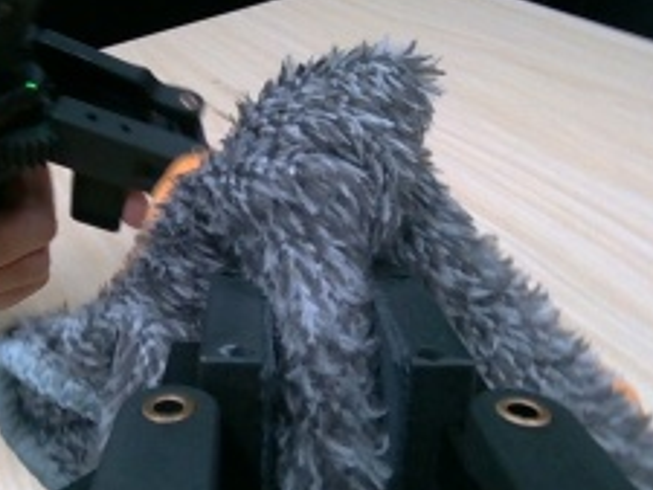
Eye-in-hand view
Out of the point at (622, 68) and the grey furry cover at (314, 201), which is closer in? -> the grey furry cover at (314, 201)
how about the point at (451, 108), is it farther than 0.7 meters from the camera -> no
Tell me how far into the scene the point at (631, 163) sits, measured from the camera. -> approximately 40.3 centimeters
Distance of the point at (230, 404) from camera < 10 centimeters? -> yes
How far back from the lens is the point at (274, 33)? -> approximately 55.6 centimeters
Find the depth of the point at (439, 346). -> approximately 7.6 centimeters
